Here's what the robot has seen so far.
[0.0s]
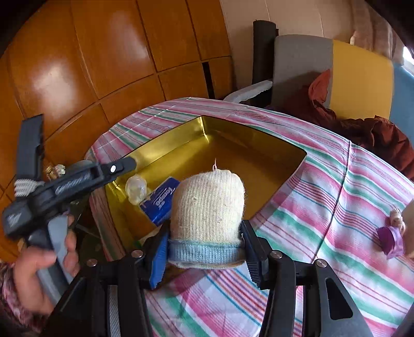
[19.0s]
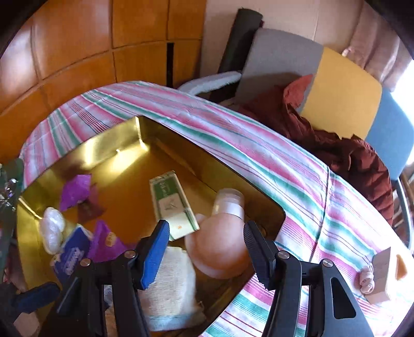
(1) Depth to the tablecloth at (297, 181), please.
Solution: 233 millimetres
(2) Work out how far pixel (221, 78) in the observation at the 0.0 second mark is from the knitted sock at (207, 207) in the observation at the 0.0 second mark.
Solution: 1329 millimetres
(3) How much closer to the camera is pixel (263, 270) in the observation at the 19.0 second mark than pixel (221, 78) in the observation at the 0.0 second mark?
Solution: 1034 millimetres
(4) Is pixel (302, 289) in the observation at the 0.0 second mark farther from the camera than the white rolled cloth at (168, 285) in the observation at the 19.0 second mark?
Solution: Yes
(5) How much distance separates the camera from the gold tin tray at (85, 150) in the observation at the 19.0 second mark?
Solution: 198 millimetres
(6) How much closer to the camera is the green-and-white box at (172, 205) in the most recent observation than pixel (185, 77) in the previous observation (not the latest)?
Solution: 770 millimetres
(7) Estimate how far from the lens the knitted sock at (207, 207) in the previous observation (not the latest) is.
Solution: 100 millimetres
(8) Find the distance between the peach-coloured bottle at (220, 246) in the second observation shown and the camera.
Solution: 132 millimetres
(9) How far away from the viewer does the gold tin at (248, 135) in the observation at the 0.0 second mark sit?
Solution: 295 millimetres
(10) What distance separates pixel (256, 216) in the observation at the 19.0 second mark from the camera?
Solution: 175 millimetres
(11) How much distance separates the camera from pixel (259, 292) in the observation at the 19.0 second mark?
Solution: 134 millimetres
